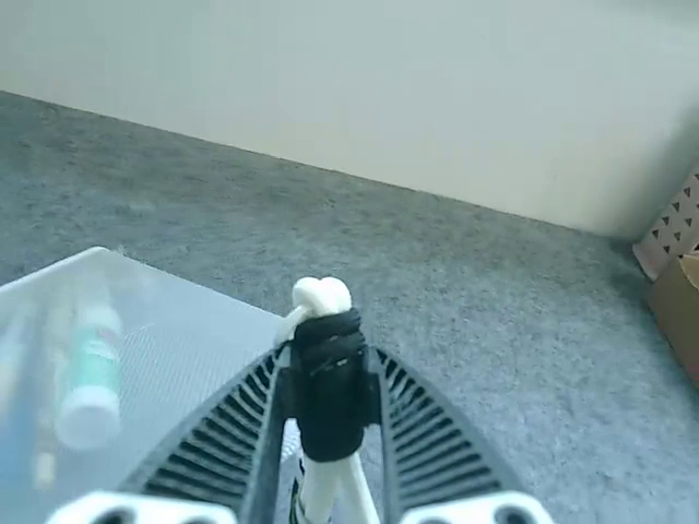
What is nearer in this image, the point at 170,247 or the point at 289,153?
the point at 170,247

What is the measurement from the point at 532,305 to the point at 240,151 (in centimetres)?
30.3

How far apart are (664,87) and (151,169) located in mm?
449

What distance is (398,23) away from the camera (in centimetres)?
40.9

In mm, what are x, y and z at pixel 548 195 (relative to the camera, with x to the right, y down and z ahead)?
(191, -69, 509)

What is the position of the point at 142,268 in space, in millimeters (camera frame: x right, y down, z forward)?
(-143, 4, 320)

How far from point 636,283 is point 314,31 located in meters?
0.387

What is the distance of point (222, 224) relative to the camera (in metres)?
0.380

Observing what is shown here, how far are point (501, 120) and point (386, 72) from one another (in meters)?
0.117

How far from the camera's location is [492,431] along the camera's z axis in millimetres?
302

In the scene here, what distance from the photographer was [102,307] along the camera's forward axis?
0.288 m

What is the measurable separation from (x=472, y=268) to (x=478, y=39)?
0.193 m

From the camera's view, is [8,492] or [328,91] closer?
[8,492]

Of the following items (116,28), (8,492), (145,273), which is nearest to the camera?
(8,492)

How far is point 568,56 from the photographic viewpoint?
42.2cm

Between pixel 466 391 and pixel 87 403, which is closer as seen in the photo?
pixel 87 403

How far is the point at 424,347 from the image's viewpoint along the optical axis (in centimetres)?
34.1

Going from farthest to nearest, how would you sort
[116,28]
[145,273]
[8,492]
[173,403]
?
[116,28]
[145,273]
[173,403]
[8,492]

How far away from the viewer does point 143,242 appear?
339mm

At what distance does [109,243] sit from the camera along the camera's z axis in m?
0.328

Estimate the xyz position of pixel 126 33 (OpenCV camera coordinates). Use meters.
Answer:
(-0.200, -0.193, 0.415)

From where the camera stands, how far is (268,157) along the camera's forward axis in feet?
1.573

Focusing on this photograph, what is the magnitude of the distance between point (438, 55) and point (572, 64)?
4.59 inches
